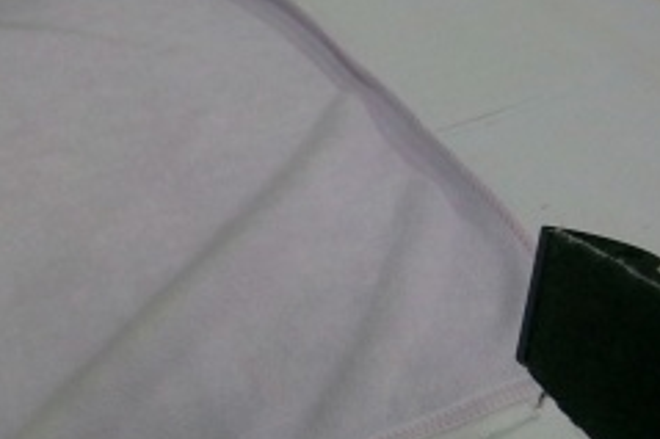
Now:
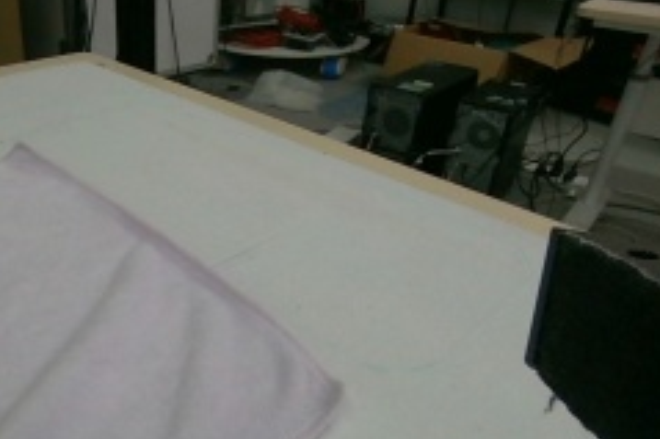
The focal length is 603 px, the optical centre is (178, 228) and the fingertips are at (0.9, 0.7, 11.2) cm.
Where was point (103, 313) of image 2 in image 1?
[299, 170]
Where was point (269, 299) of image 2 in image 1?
[507, 189]
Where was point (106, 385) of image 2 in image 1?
[291, 262]
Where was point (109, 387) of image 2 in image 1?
[294, 266]
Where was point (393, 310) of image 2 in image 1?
out of view
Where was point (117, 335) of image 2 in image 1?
[312, 202]
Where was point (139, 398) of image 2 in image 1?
[327, 288]
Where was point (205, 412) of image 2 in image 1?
[404, 324]
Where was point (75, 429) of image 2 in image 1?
[252, 309]
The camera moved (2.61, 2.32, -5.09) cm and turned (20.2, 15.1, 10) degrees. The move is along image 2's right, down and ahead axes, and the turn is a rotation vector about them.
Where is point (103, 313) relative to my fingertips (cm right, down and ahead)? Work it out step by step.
In image 1: (299, 170)
Lens distortion: small
With the camera's turn undone = (299, 170) rotated by (-20.2, -15.1, -10) degrees = (146, 379)
Parallax in y = 379 - 313 = 66 px
Pixels from centre = 379 - 228 = 151 px
Depth = (focal length · move down - pixels from centre · move ahead) / parallax = (603 · 2.32 - 151 · (-5.09)) / 66 = (1398.96 - (-768.59)) / 66 = 2167.55 / 66 = 32.8 cm
Right of the camera = (x - centre x) · depth / focal length = (103 - 178) · 32.8 / 603 = -4.1 cm
Down from the camera = (y - centre y) · depth / focal length = (313 - 228) · 32.8 / 603 = 4.6 cm
From the fingertips = (right, down, depth) - fingertips = (-4.1, 4.6, 32.8) - (0.9, 0.7, 11.2) = (-5.0, 3.9, 21.6) cm
Would the fingertips close on that exact spot? no
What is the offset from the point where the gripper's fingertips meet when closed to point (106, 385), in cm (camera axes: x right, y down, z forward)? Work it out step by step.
In image 1: (291, 262)
Lens distortion: small
With the camera's turn undone = (291, 262) rotated by (-20.2, -15.1, -10) degrees = (157, 479)
Parallax in y = 479 - 385 = 94 px
Pixels from centre = 479 - 228 = 251 px
Depth = (focal length · move down - pixels from centre · move ahead) / parallax = (603 · 2.32 - 251 · (-5.09)) / 94 = (1398.96 - (-1277.59)) / 94 = 2676.55 / 94 = 28.5 cm
Right of the camera = (x - centre x) · depth / focal length = (106 - 178) · 28.5 / 603 = -3.4 cm
Down from the camera = (y - centre y) · depth / focal length = (385 - 228) · 28.5 / 603 = 7.4 cm
From the fingertips = (right, down, depth) - fingertips = (-3.4, 7.4, 28.5) - (0.9, 0.7, 11.2) = (-4.3, 6.7, 17.3) cm
Would the fingertips close on that exact spot? no
